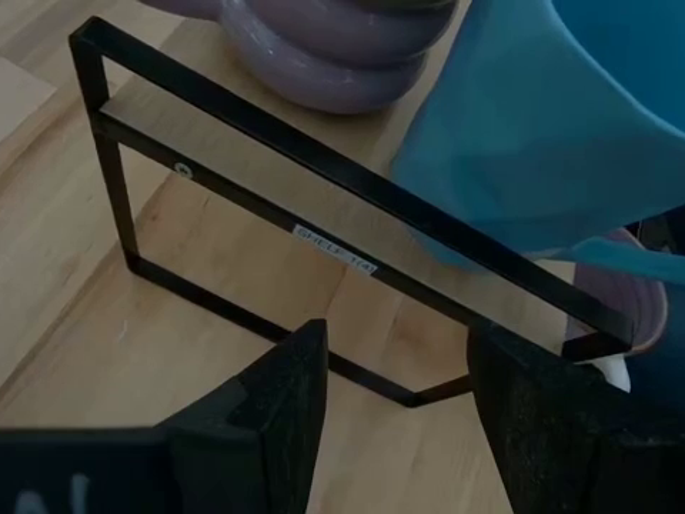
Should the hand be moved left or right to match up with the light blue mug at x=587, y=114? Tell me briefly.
Right, I think.
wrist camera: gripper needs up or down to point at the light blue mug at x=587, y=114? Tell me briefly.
It has to go up to point at the light blue mug at x=587, y=114.
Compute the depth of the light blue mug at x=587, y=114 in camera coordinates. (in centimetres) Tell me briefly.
It's about 10.3 cm away.
